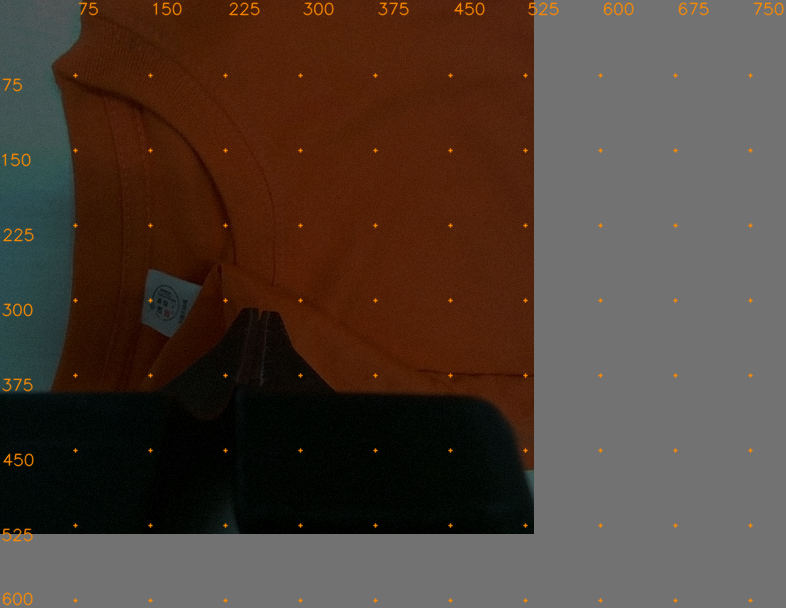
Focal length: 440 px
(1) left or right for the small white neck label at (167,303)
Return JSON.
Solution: {"value": "left"}
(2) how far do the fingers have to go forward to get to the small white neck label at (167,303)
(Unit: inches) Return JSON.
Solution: {"value_in": 1.0}
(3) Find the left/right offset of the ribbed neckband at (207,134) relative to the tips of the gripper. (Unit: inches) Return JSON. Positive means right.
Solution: {"right_in": -0.9}
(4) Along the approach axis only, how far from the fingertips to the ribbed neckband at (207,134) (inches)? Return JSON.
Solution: {"value_in": 2.6}
